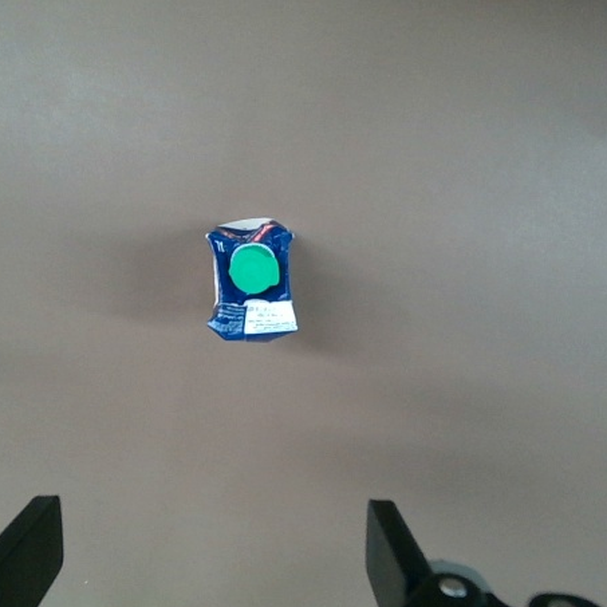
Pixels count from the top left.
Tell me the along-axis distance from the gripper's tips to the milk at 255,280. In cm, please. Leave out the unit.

19.7

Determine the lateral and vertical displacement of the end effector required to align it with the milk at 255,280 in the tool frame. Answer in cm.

1.3 to the right and 6.6 up

